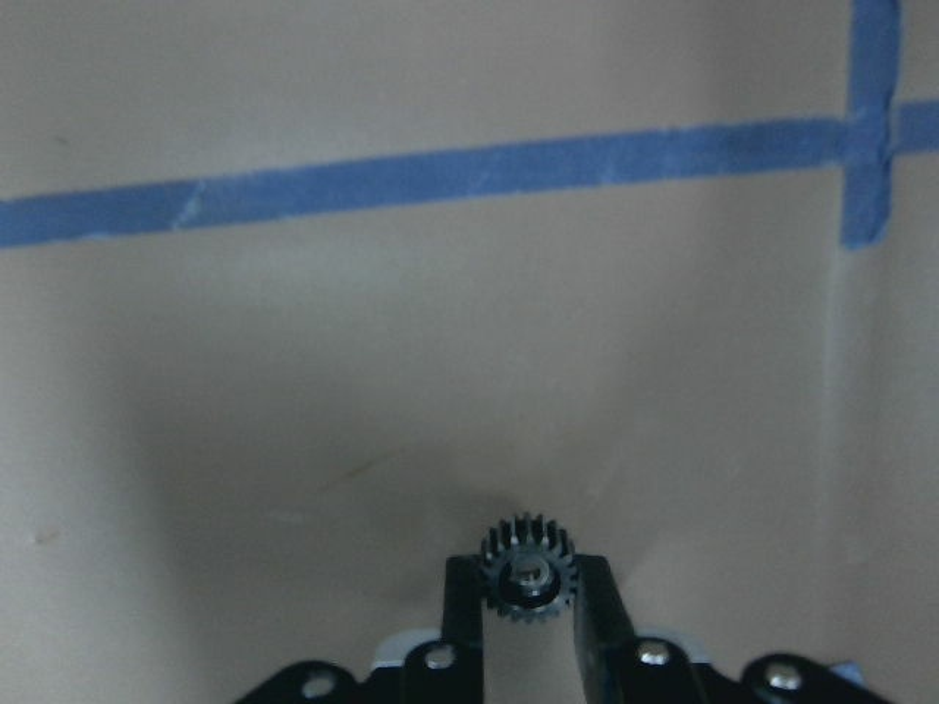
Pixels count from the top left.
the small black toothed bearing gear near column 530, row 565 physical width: 2.0 centimeters
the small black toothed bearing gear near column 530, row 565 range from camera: 14.5 centimeters
